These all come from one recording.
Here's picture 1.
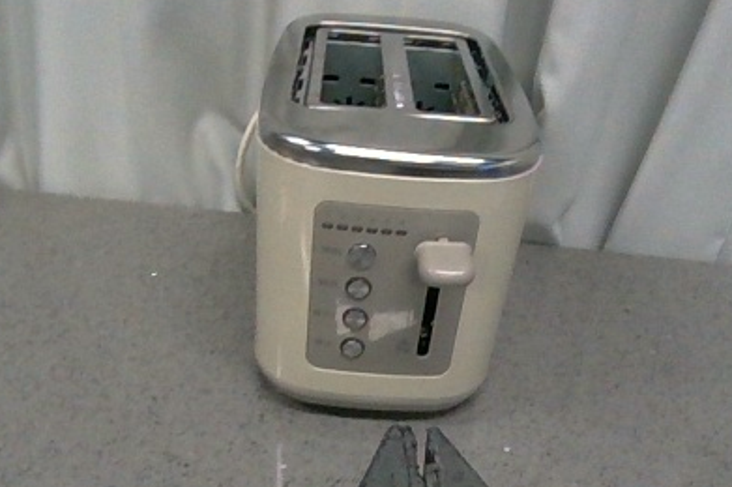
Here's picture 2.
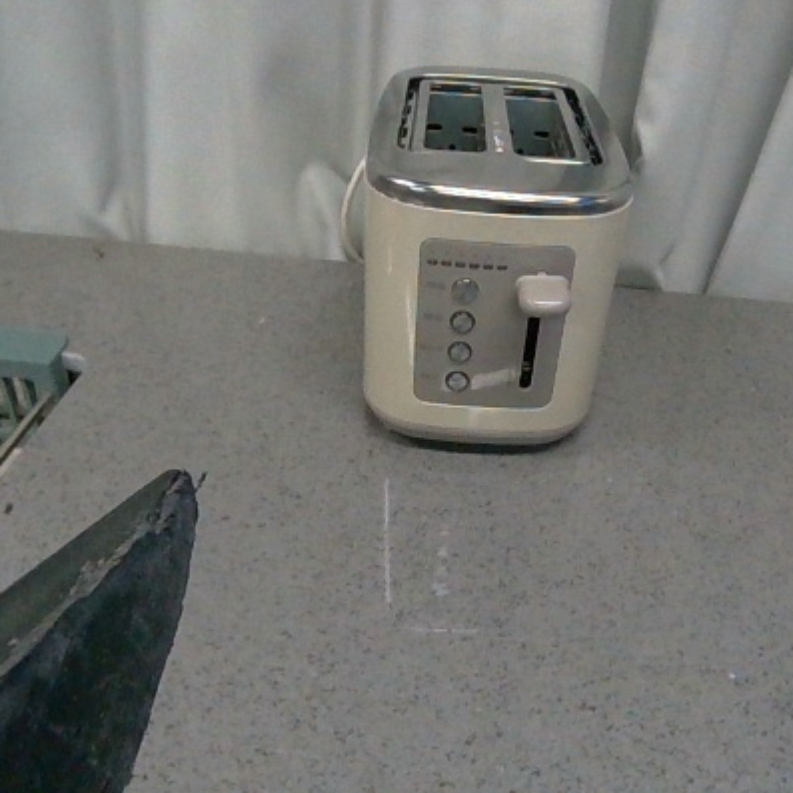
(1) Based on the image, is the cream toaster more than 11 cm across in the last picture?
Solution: Yes
